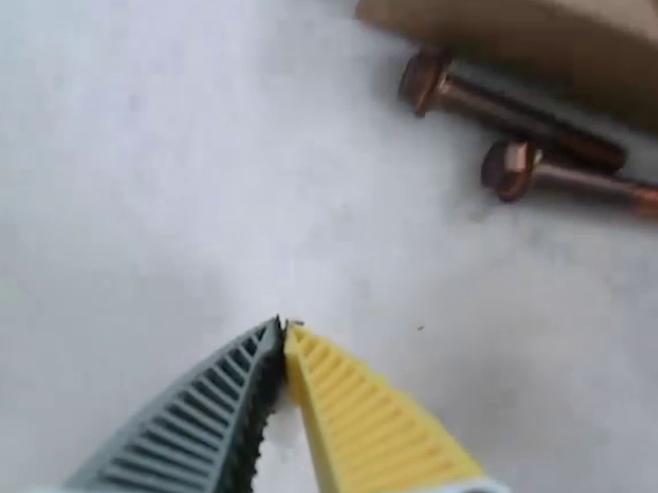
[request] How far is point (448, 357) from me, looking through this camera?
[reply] 15.9 cm.
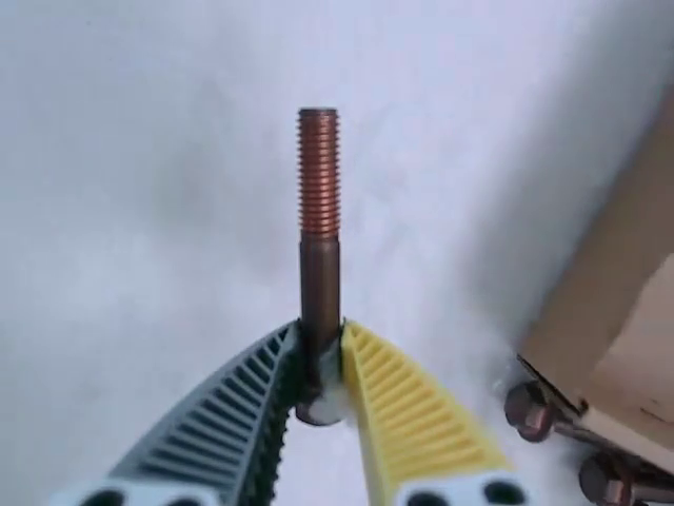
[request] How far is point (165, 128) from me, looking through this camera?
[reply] 14.6 cm.
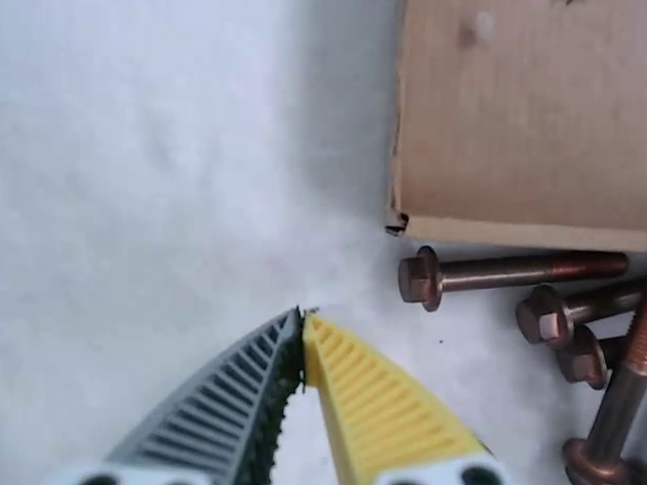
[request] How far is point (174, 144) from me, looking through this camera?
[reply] 14.6 cm.
